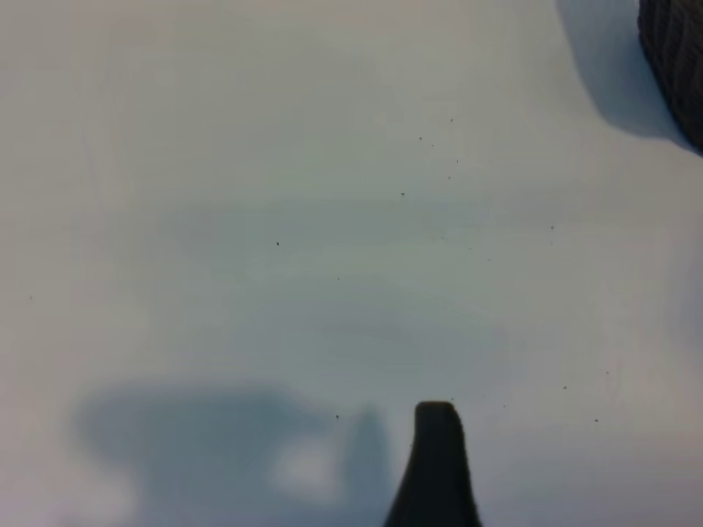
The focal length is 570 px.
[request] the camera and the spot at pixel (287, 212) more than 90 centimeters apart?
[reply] No.
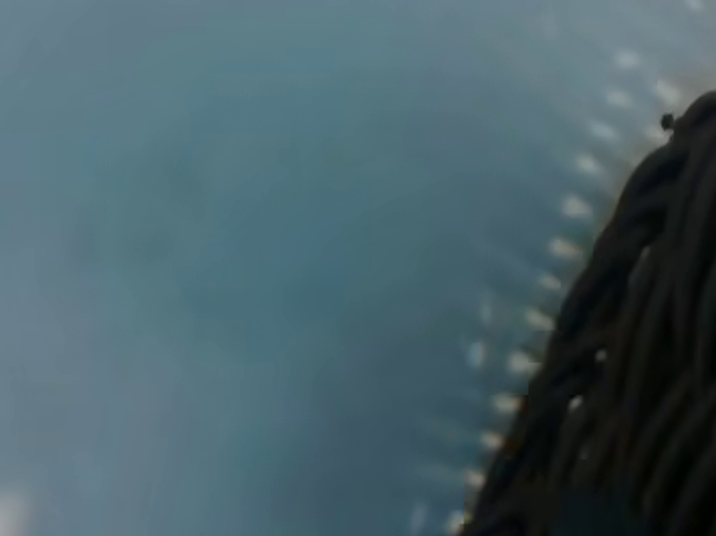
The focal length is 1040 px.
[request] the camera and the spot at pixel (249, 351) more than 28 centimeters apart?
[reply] No.
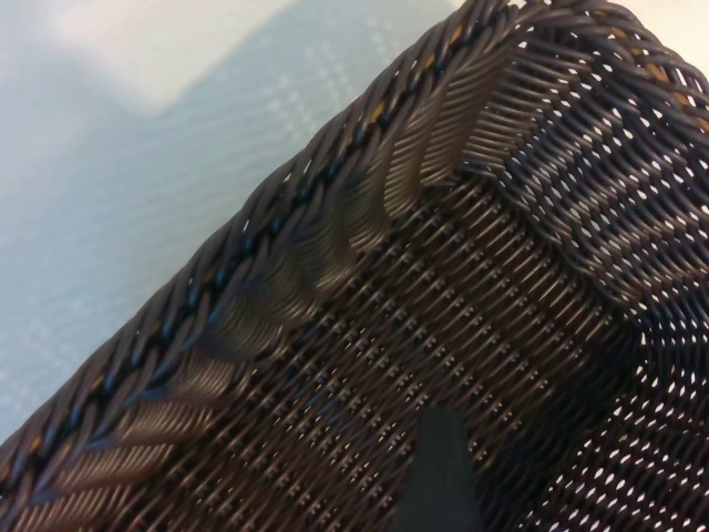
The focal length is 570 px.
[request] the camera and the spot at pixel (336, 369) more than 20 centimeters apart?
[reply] Yes.
